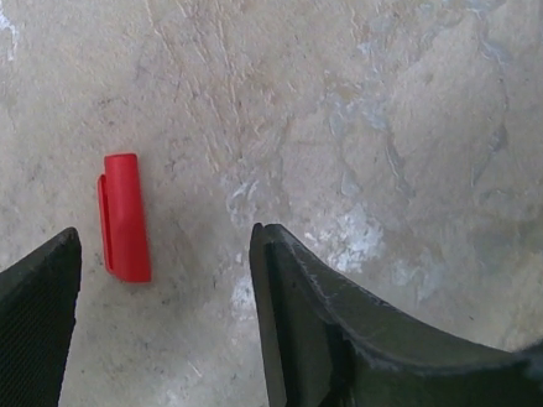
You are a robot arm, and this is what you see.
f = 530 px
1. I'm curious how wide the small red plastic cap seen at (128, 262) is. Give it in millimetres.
14 millimeters wide.
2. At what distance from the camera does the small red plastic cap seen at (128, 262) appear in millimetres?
Roughly 171 millimeters.
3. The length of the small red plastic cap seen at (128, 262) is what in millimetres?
It measures roughly 41 millimeters.
